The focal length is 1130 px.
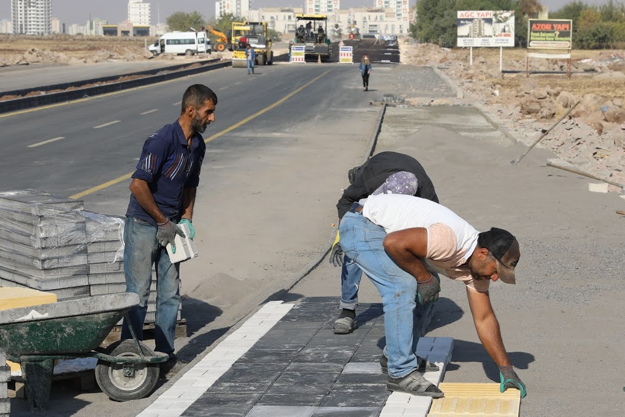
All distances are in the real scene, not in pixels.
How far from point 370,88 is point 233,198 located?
110ft

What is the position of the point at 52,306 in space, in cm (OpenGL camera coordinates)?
(-169, -64, -738)

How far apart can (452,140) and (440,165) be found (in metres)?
4.82

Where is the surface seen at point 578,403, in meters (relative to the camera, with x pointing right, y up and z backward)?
(1.73, -1.27, -7.26)

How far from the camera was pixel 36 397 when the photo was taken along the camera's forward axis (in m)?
7.70

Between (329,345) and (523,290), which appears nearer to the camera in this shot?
(329,345)

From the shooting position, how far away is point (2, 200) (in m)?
8.98

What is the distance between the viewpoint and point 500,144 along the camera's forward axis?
26.4m

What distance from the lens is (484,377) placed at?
792cm

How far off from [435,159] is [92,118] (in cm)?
1430

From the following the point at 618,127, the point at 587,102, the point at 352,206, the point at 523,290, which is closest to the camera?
the point at 352,206

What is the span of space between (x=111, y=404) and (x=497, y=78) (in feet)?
167

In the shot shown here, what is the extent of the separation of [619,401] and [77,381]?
12.5ft

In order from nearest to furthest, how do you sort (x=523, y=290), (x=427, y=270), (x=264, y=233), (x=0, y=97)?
(x=427, y=270) → (x=523, y=290) → (x=264, y=233) → (x=0, y=97)

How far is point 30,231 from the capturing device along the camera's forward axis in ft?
28.2

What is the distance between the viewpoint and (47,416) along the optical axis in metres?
7.71

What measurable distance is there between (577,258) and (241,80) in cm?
4484

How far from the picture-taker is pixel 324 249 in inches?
560

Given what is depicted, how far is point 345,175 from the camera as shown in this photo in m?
21.4

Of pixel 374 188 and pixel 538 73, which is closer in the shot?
pixel 374 188

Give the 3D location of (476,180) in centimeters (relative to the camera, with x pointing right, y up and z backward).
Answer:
(295, 51, -2015)

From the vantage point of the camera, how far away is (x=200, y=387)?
24.9 ft

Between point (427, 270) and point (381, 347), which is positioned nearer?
point (427, 270)
